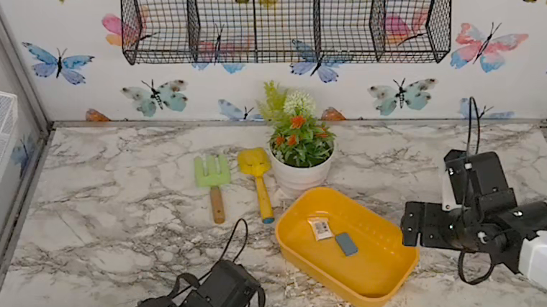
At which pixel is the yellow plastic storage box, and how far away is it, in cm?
(386, 256), 100.2 cm
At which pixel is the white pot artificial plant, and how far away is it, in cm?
(301, 162), 101.4 cm
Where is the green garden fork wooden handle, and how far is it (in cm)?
(213, 174), 114.6 cm
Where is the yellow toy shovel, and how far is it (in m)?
(256, 162), 1.135 m
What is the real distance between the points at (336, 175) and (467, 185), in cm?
47.6
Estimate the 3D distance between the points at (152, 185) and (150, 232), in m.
0.12
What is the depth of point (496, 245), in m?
0.62
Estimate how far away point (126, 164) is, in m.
1.16
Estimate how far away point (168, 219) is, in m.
1.07
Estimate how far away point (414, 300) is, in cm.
96.6
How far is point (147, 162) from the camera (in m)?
1.16
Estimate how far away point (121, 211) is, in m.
1.08
